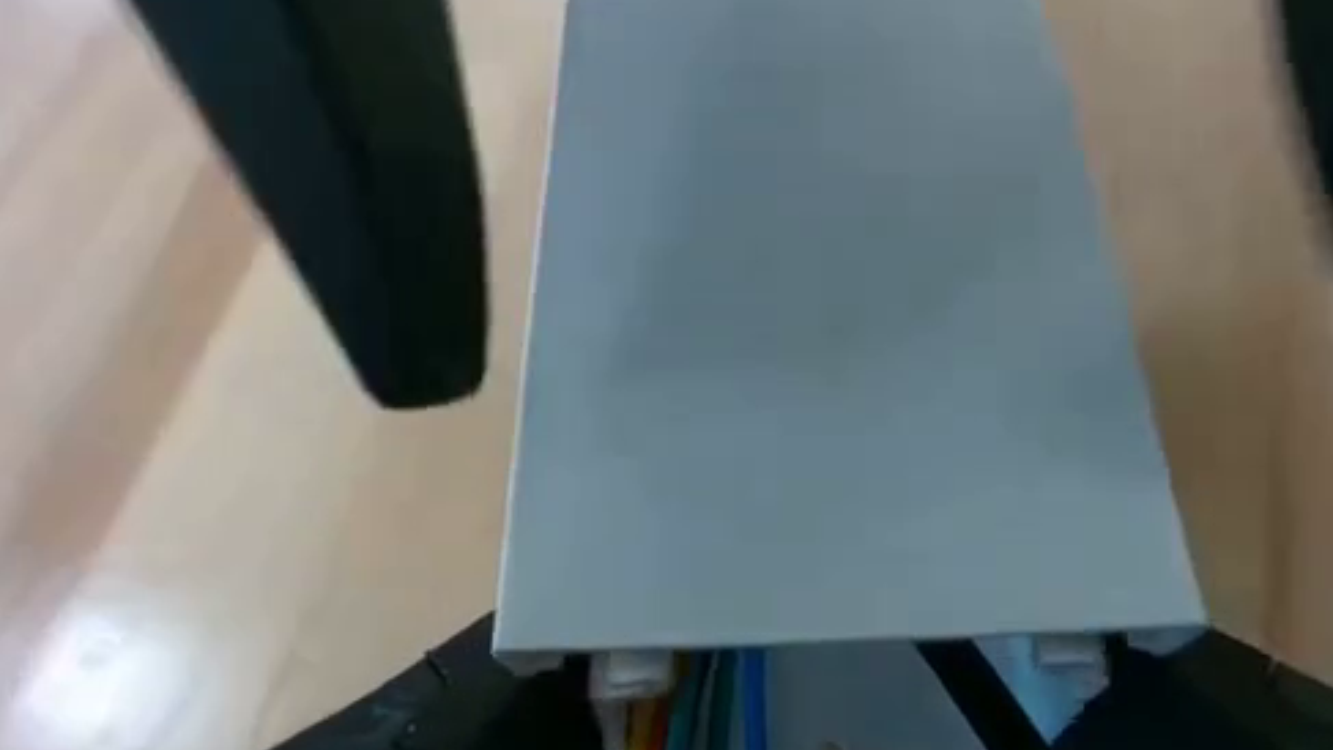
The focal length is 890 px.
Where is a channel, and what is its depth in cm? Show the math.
Location: (819, 288)
Edge pixels: (534, 293), (1117, 278)
Size in the image = sqrt((1117 - 534)**2 + (293 - 278)**2) = 583 px
True size ~ 5.8 cm
Depth = focal length * true size / size in the image = 890 * 5.8 / 583 = 8.9 cm
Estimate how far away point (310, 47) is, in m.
0.067
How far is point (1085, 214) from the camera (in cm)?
9.1
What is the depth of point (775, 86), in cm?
10.3
